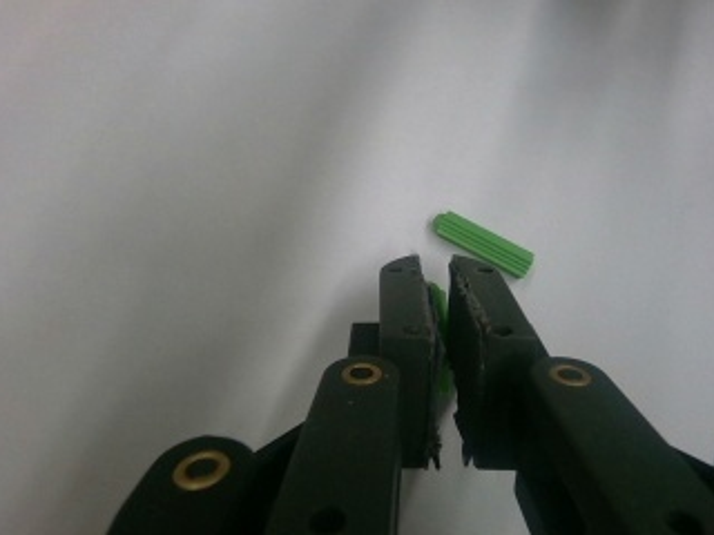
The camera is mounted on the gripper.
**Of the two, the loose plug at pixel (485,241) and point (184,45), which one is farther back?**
Point (184,45)

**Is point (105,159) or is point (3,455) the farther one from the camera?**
Point (105,159)

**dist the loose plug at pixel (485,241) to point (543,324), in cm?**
2.5 centimeters

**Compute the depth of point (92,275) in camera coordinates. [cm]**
11.6 centimeters

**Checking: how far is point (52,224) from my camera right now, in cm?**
12.1 centimeters

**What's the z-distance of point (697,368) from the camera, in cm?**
11.4 centimeters

